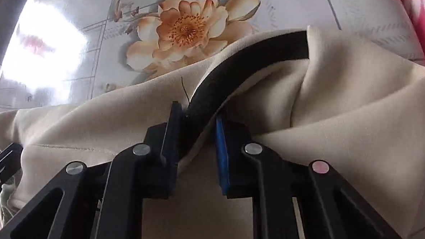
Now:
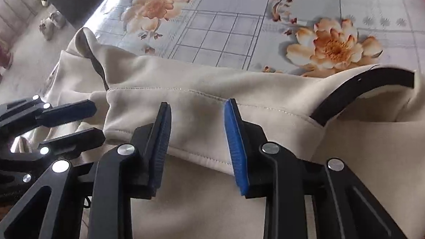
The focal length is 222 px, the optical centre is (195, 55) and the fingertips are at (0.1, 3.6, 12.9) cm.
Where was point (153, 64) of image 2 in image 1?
[22, 120]
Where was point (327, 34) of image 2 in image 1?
[174, 12]
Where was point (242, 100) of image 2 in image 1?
[76, 143]
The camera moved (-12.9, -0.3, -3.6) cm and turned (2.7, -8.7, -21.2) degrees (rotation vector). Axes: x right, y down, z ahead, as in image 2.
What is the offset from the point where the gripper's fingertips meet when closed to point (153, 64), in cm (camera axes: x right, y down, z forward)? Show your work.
Same point in image 1: (22, 120)
Lens distortion: too large to triangulate
Depth ≈ 23.9 cm
Right of the camera = (x - centre x) × depth / focal length = (153 - 195) × 23.9 / 222 = -4.5 cm
Down from the camera = (y - centre y) × depth / focal length = (64 - 55) × 23.9 / 222 = 1.0 cm
Offset = (right, down, depth) - fingertips = (-4.5, 1.0, 23.9) - (0.1, 3.6, 12.9) = (-4.6, -2.6, 11.0) cm
Between the fingers? no
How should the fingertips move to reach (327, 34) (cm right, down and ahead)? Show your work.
Same point in image 1: (174, 12)
Lens distortion: too large to triangulate
Depth ≈ 22.4 cm
Right of the camera ≈ 15.2 cm
Down from the camera ≈ -2.4 cm
Offset = (right, down, depth) - fingertips = (15.2, -2.4, 22.4) - (0.1, 3.6, 12.9) = (15.1, -6.0, 9.5) cm
Between the fingers? no
